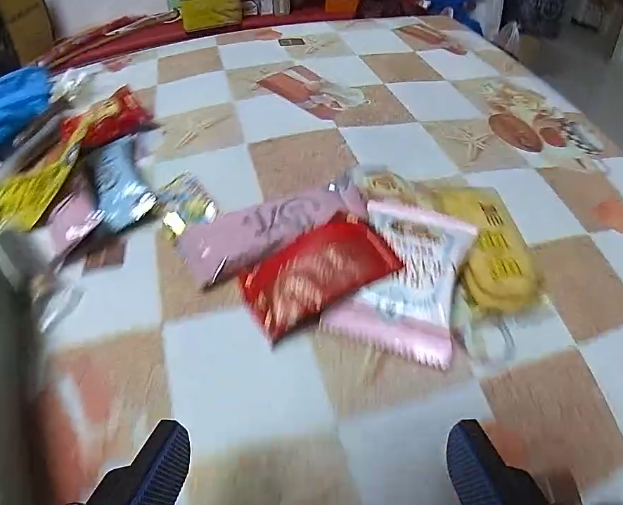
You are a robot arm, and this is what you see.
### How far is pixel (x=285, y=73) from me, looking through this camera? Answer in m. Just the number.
0.359

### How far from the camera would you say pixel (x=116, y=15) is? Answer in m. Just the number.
1.281

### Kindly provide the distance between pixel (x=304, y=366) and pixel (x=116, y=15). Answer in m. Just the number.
1.610

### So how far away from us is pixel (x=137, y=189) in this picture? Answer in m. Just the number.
0.234

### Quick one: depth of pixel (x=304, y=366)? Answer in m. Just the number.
0.174

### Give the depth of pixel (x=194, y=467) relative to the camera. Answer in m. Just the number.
0.145

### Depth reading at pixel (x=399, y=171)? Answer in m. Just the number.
0.262

